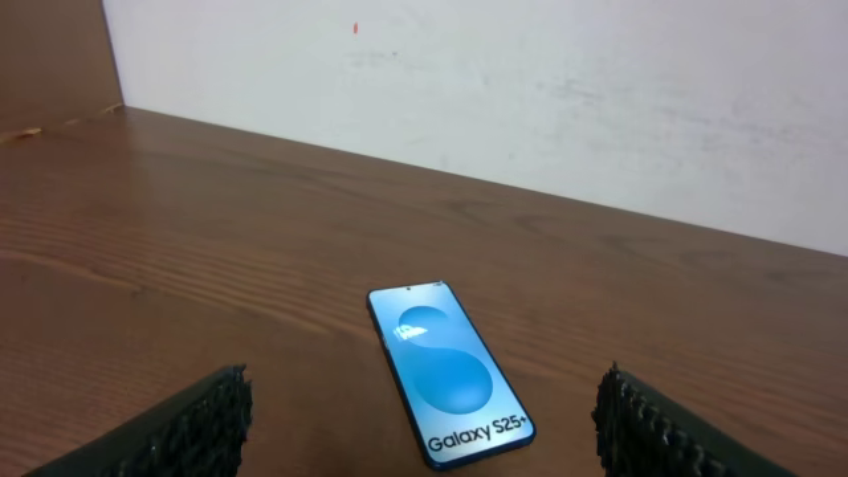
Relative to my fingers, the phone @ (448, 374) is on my right.
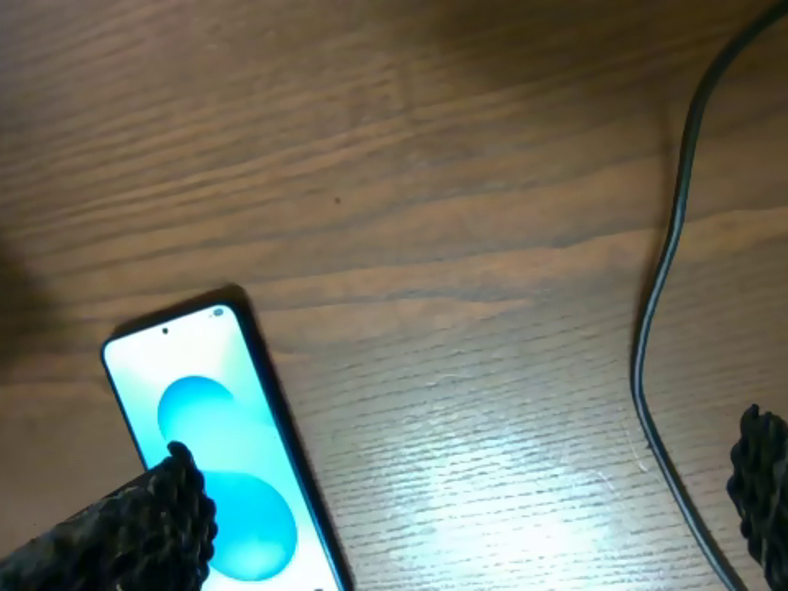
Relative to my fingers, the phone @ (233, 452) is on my left.
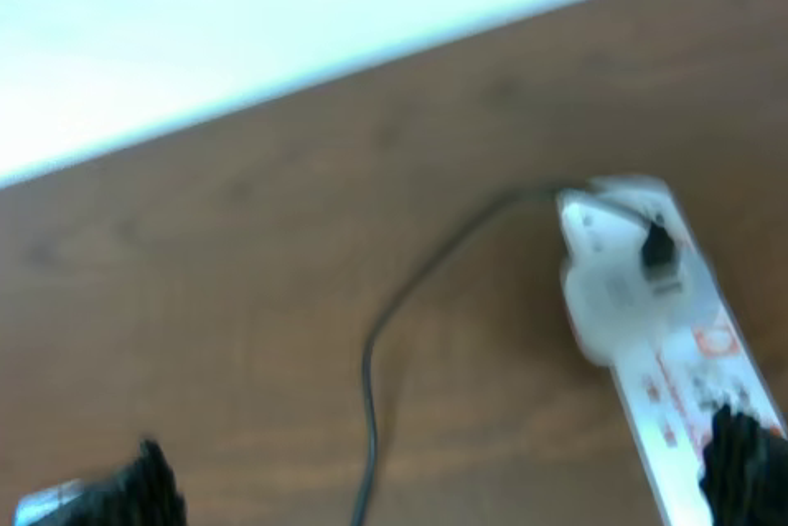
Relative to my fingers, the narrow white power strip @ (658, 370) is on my right.
